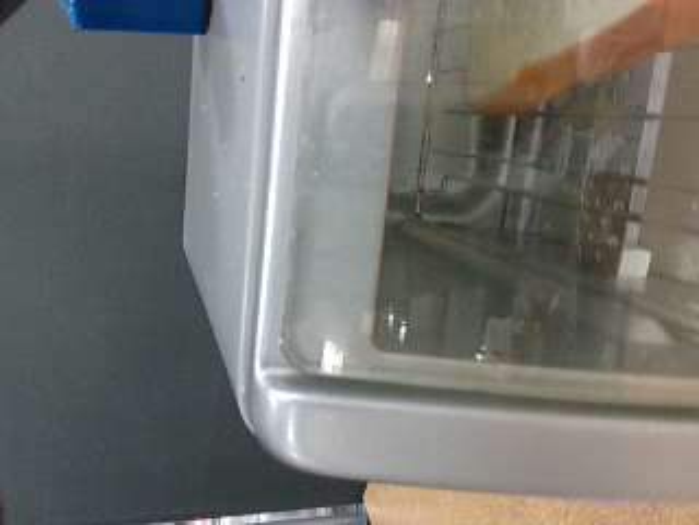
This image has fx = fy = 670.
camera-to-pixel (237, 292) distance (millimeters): 154
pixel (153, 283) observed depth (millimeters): 557
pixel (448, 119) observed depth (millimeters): 335
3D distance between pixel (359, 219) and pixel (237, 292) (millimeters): 40
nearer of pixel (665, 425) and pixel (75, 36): pixel (665, 425)
